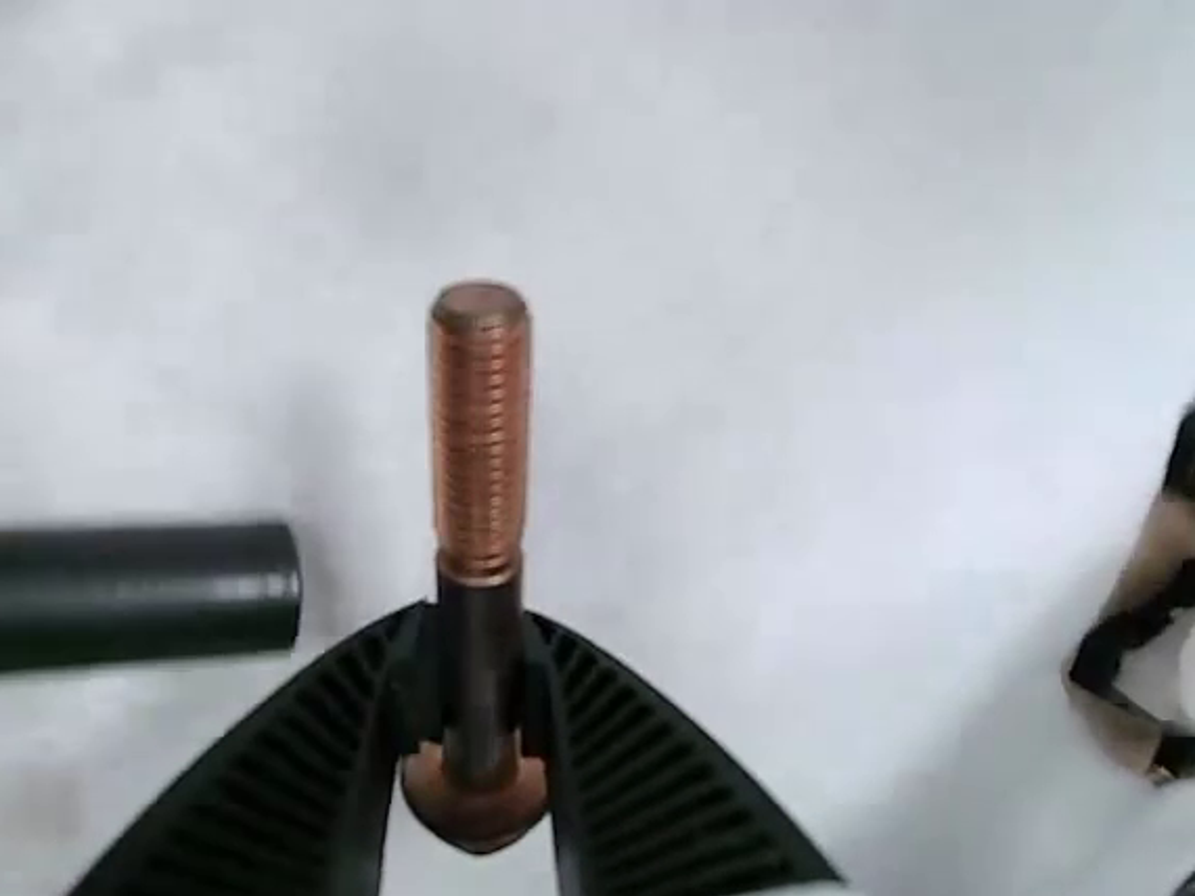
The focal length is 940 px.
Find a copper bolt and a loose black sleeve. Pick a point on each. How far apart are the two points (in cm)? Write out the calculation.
Copper bolt: pixel (480, 430), depth ≈ 9.8 cm
Loose black sleeve: pixel (139, 593), depth ≈ 11.3 cm
Gap across the image ≈ 4.5 cm
Depth gap = 11.3 − 9.8 = 1.5 cm
Straight-line distance = √(gap across the image² + depth gap²) = √(4.5² + 1.5²) = 4.7 cm
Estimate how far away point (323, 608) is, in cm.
14.0
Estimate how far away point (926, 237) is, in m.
0.150
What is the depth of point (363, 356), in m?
0.125
